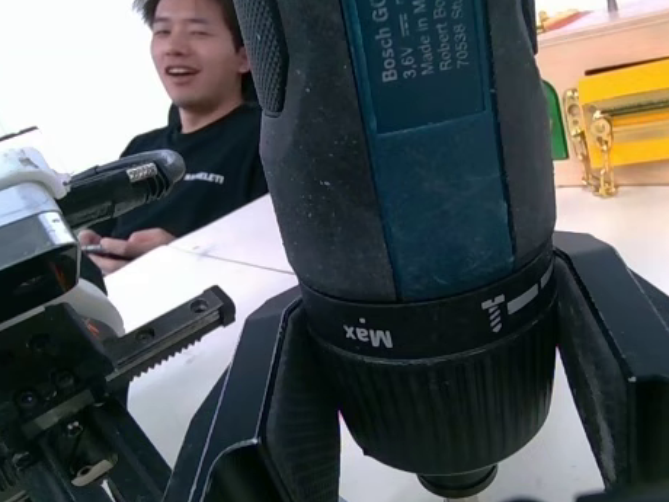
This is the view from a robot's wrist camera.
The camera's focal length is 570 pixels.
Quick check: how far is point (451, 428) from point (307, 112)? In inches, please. 2 inches
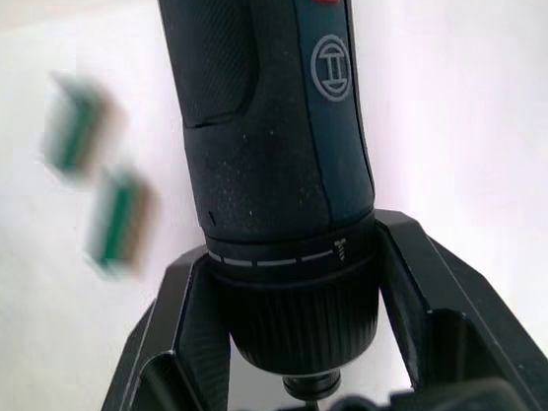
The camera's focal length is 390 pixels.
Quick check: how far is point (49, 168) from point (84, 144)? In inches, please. 1 inch
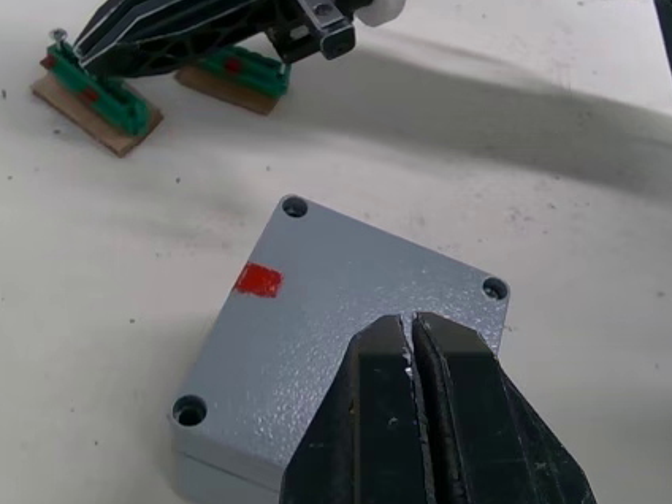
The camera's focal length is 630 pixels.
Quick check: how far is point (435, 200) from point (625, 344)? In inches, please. 4 inches
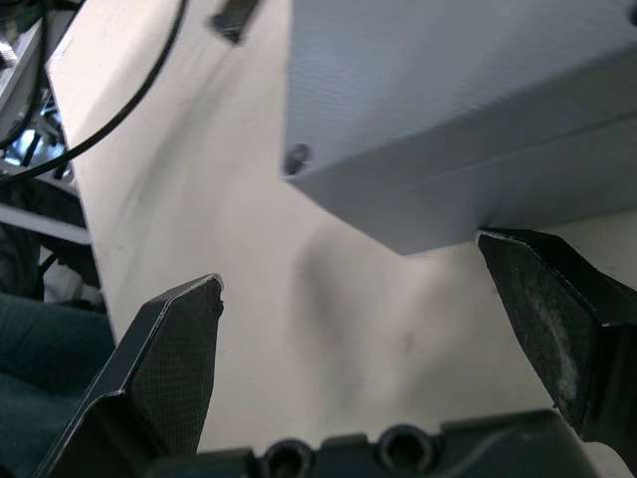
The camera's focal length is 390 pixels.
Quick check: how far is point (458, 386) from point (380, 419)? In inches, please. 1 inch
